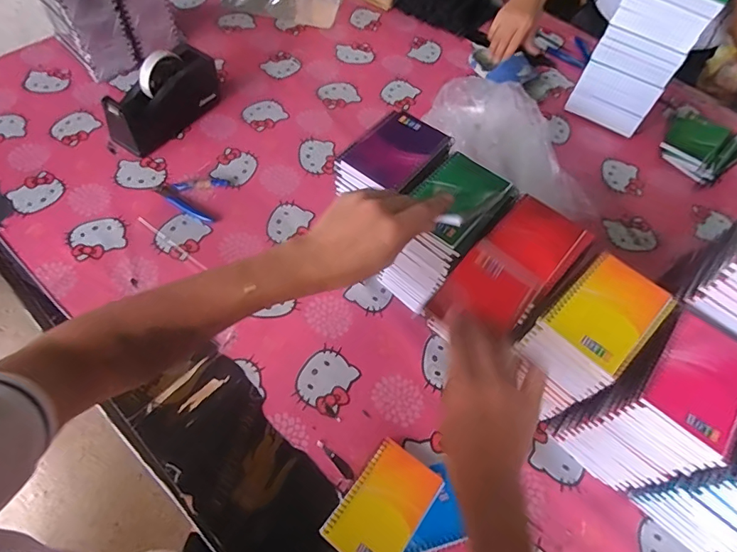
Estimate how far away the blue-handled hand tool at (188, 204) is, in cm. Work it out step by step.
Edges: (158, 187), (234, 187)
True span across the line of sight ≈ 12.3 cm
Apparent span = 234 - 158 = 76 px
Focal length ≈ 470 px
Depth = focal length · true span / apparent span = 470 · 12.3 / 76 = 76.1 cm
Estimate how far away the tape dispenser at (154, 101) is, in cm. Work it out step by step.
Edges: (111, 141), (212, 58)
True span across the line of sight ≈ 22.4 cm
Apparent span = √((212 - 111)² + (141 - 58)²) = 131 px
Depth = focal length · true span / apparent span = 470 · 22.4 / 131 = 80.4 cm
